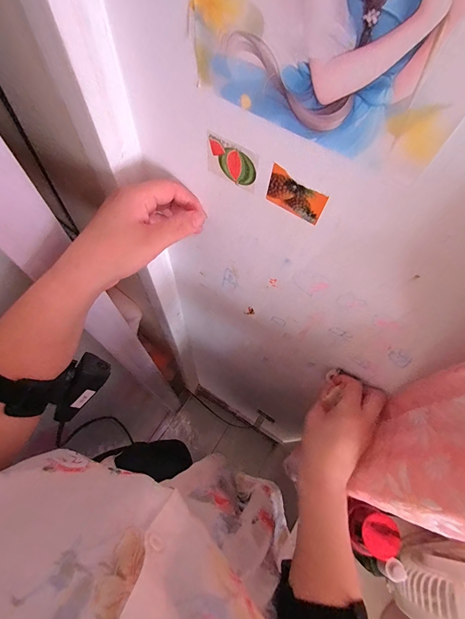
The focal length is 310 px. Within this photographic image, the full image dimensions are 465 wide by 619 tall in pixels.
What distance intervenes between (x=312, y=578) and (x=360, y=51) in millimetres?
416

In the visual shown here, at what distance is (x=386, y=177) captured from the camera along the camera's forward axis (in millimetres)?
180

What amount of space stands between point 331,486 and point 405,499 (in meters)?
0.072

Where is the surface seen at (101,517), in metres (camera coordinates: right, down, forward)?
(-0.095, 0.151, 0.226)

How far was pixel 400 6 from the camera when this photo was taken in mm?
123

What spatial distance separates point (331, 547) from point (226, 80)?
416mm

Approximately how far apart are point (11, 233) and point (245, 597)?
1.054ft

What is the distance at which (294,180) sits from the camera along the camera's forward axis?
0.217 metres

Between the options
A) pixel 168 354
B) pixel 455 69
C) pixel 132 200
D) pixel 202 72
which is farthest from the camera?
pixel 168 354

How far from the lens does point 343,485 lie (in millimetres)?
353

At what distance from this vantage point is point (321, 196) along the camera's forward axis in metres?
0.217

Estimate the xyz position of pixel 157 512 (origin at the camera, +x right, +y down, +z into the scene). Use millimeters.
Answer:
(-59, 162, 247)

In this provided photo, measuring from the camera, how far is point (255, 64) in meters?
0.172

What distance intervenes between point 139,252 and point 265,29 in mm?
167

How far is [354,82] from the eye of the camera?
152 mm

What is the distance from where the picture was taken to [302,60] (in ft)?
0.513

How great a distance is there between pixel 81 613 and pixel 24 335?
0.182 m

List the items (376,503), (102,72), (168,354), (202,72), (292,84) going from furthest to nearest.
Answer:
(168,354) → (376,503) → (102,72) → (202,72) → (292,84)

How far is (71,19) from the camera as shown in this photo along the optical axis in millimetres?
182

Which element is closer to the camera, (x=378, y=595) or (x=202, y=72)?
(x=202, y=72)

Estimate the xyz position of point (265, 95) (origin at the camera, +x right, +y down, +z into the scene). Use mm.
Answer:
(19, -125, 182)

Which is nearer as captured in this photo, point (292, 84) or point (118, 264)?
point (292, 84)
